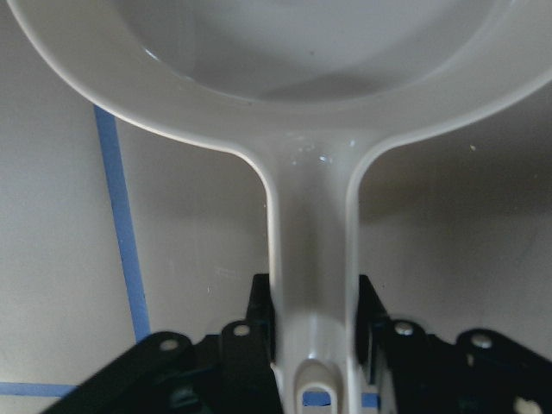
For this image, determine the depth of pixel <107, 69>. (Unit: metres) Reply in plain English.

Seen from the camera, pixel <107, 69> lies at a depth of 0.156 metres.

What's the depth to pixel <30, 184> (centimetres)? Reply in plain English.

Pixel <30, 184> has a depth from the camera of 20.7 centimetres.

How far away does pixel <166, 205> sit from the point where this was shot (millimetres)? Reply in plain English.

In camera coordinates, pixel <166, 205> has a depth of 205 millimetres.

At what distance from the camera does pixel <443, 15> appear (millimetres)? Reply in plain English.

Measured from the camera, pixel <443, 15> is 170 millimetres away.

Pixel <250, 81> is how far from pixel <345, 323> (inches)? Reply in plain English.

distance from pixel <345, 323> to pixel <250, 81> is roughly 4.4 inches

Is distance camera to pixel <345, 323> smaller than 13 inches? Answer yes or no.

yes

